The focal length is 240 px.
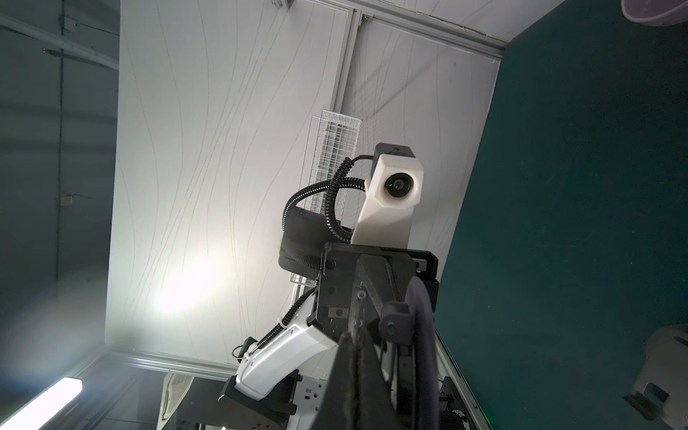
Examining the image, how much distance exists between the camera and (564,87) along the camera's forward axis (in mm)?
408

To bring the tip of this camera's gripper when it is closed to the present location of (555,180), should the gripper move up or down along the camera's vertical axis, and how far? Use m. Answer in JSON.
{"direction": "up", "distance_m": 0.095}

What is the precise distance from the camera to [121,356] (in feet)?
2.373

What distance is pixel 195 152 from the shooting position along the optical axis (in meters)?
0.633

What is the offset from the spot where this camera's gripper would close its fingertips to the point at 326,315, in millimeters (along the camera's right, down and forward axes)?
(-21, 30, 101)

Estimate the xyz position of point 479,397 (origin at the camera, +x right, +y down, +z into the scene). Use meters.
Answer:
(0.239, 0.331, 0.453)

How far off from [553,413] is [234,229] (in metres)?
0.722

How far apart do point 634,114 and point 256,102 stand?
68.9 cm

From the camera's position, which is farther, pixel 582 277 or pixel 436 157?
pixel 436 157

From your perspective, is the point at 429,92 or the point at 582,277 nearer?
the point at 582,277

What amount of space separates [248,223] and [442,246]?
55.4 cm

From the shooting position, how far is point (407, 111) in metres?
0.639

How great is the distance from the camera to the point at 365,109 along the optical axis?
0.638 metres

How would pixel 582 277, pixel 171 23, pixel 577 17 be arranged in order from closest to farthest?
pixel 582 277 < pixel 577 17 < pixel 171 23

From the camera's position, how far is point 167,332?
0.720 meters

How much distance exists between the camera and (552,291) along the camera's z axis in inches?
14.01

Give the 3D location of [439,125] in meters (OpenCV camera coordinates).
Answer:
(0.235, -0.209, 0.646)

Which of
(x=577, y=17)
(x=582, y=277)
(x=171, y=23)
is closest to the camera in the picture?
(x=582, y=277)

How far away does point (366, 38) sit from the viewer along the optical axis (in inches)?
23.94

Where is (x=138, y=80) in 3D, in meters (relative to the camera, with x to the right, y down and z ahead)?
(-0.535, -0.299, 0.600)

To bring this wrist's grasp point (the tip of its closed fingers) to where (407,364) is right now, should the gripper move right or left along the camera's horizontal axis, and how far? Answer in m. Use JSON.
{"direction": "right", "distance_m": 0.020}

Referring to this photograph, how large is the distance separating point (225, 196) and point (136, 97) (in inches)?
12.19

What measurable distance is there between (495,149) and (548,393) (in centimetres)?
43.5

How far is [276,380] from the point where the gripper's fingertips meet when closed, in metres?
0.282

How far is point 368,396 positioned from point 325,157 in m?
0.580

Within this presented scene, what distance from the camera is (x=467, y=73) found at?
63.0 centimetres

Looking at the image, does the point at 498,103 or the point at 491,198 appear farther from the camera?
the point at 498,103
